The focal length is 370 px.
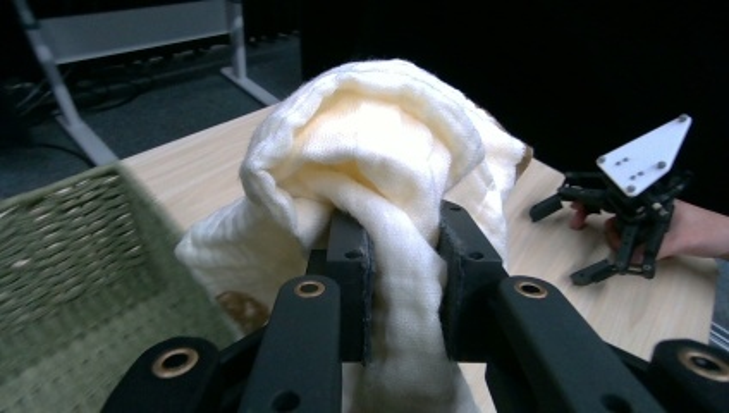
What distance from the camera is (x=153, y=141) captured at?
4.834 ft

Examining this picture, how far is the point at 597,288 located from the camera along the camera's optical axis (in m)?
0.409

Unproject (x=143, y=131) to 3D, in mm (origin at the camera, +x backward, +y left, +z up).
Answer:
(-1510, 900, 306)

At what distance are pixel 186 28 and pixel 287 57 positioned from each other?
2.100 ft

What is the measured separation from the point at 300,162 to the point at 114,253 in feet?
0.947

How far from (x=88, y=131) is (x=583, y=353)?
1.780 metres

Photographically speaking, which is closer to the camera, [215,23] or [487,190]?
[487,190]

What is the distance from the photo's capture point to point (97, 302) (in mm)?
306

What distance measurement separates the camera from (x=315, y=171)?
0.314ft

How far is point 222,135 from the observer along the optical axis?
499 millimetres

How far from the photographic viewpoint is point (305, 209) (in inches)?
3.83

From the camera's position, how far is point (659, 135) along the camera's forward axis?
35.2 centimetres

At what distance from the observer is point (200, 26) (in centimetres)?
168.3

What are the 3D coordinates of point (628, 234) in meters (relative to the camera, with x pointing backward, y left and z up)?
(-0.384, -0.273, -0.029)

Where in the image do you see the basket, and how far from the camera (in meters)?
(69, 250), 0.276 meters

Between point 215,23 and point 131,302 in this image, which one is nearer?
point 131,302

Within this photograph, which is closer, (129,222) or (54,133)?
(129,222)

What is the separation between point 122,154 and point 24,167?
0.978 feet
